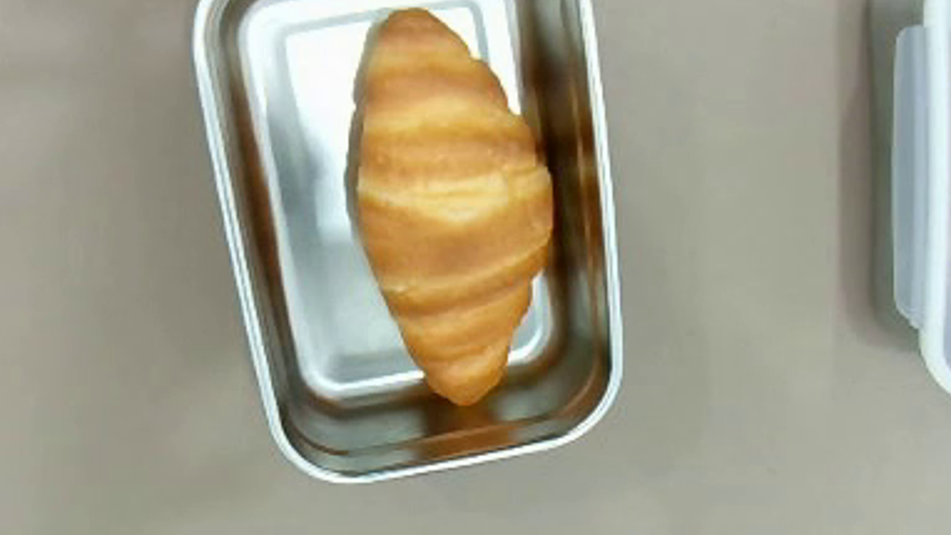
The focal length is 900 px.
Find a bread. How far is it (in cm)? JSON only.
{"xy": [451, 177], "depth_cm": 29.3}
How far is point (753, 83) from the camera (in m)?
0.335
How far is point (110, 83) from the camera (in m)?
0.319
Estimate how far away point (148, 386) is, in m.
0.360
